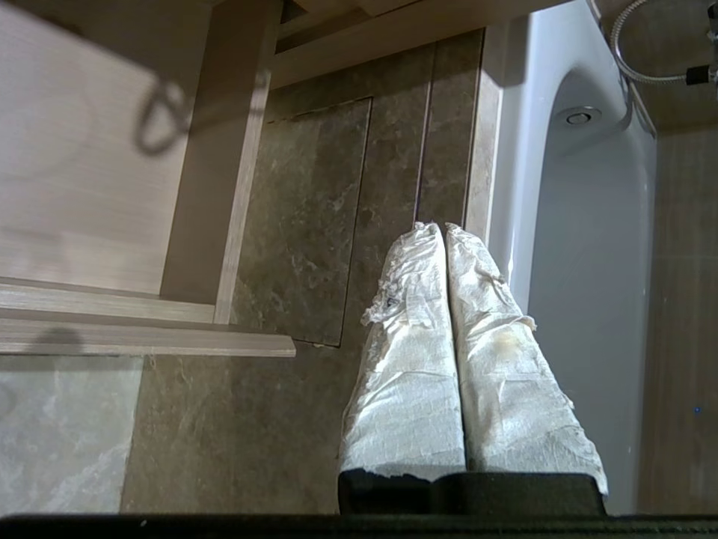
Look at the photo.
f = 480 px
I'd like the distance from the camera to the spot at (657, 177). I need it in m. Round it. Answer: approximately 1.10 m
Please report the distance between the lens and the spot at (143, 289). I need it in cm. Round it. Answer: approximately 58 cm
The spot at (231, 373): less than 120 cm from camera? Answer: yes
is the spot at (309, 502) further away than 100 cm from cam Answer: no
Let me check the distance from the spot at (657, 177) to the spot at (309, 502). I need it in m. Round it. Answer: approximately 1.06 m
